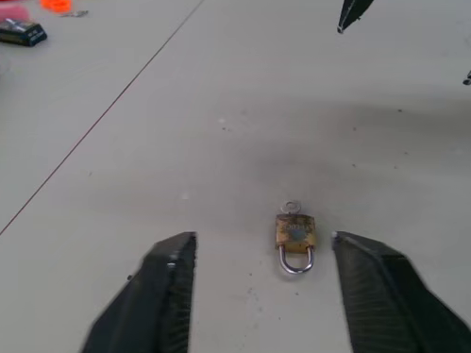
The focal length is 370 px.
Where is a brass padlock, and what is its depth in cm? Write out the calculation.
Position in the image: (295, 228)
Edge pixels: (276, 237), (314, 237)
Span in pixels = 314 - 276 = 38 px
True span: about 2.3 cm
Distance from the camera = focal length * true span / span in pixels = 370 * 2.3 / 38 = 22.4 cm
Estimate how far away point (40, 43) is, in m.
0.396
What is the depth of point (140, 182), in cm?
26.1
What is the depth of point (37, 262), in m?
0.217
